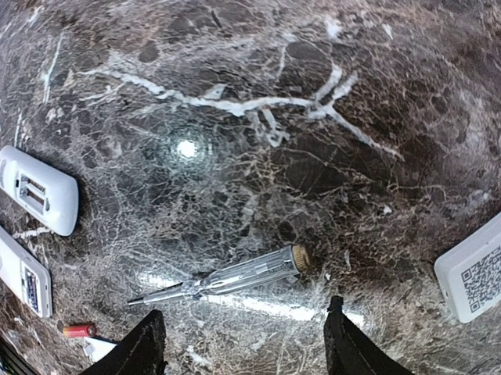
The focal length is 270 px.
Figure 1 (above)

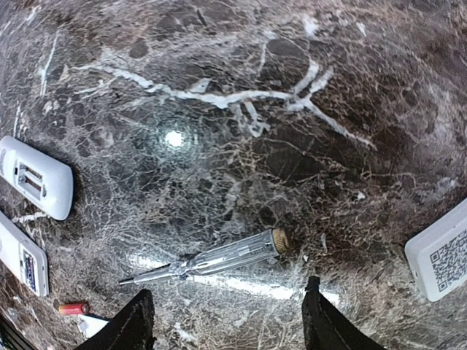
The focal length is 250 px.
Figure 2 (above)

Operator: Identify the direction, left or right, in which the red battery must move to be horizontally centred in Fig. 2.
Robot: Right.
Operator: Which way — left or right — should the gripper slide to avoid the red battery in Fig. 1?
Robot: Right.
